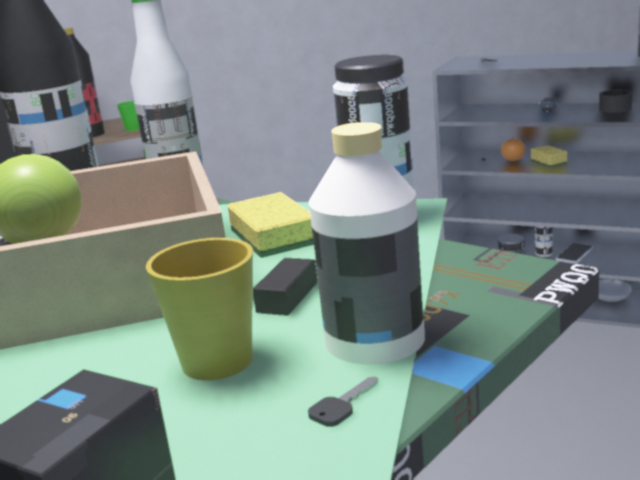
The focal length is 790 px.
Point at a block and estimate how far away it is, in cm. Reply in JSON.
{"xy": [285, 286], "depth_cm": 58.0}
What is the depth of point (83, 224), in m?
0.76
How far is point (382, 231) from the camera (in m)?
0.47
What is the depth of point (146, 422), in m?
0.34
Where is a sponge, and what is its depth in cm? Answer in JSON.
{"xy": [271, 224], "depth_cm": 69.4}
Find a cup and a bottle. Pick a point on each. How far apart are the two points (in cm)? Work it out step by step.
Cup: pixel (207, 304), depth ≈ 48.1 cm
Bottle: pixel (161, 88), depth ≈ 80.1 cm
Difference in the image plane ≈ 21.3 cm
Depth difference = 80.1 - 48.1 = 32.0 cm
Total distance = √(difference in the image plane² + depth difference²) = √(21.3² + 32.0²) = 38.4 cm
